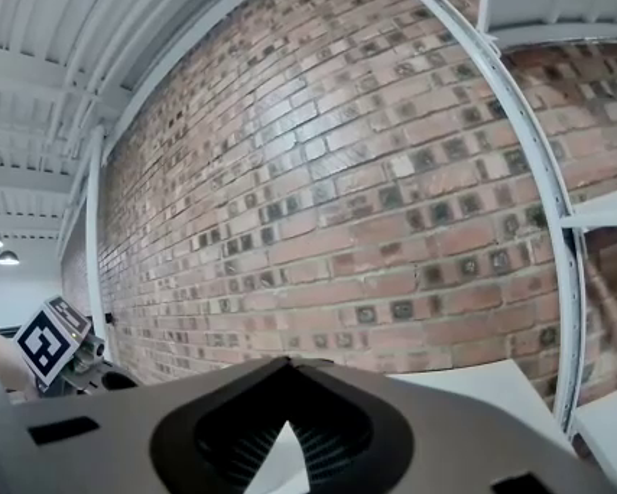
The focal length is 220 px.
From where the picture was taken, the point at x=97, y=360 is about 18.6 cm away.
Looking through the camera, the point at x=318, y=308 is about 53.5 cm away.
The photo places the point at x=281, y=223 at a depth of 59.0 cm.
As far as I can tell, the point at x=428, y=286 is 42.7 cm from the camera.
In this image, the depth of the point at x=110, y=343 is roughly 137.7 cm.
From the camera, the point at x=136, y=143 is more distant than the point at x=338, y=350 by 61.2 cm.
